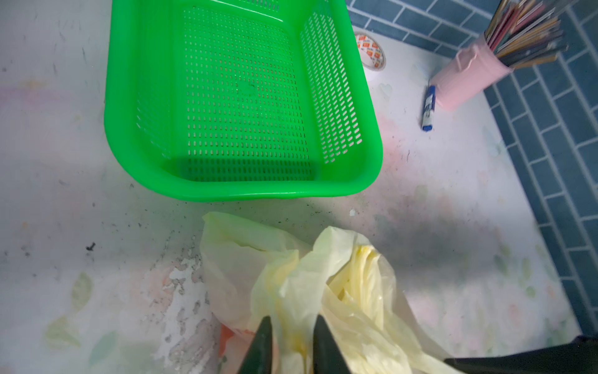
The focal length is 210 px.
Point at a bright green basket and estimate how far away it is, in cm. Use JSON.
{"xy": [239, 116], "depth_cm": 30.3}
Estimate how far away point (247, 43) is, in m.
0.34
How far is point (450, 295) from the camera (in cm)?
35.7
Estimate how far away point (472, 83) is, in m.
0.44
